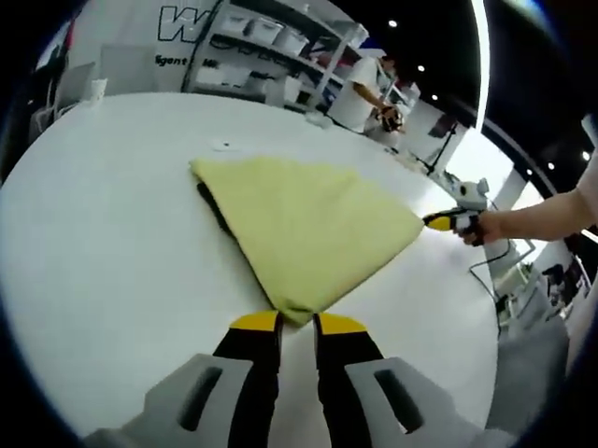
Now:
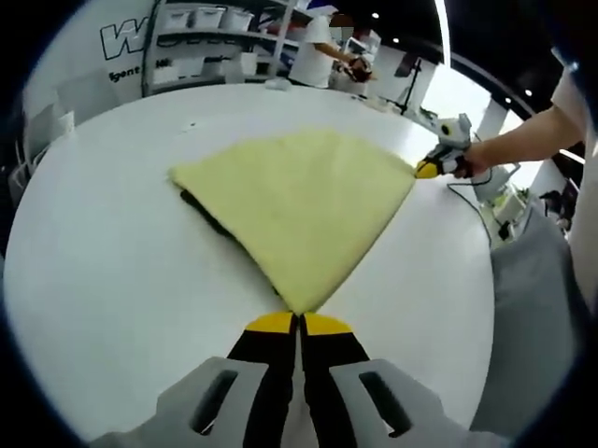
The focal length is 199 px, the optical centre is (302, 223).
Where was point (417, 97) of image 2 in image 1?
[444, 159]
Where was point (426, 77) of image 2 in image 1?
[457, 139]
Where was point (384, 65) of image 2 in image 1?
[419, 121]
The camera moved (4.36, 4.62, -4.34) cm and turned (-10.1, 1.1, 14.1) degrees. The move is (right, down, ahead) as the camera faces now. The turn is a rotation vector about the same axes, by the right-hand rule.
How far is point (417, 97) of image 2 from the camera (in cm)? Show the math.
In image 1: (444, 159)
Lens distortion: too large to triangulate
Depth by eye ≈ 379.5 cm
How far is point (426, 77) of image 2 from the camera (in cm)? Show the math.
In image 1: (457, 139)
Lens distortion: too large to triangulate
Depth by eye ≈ 336.6 cm
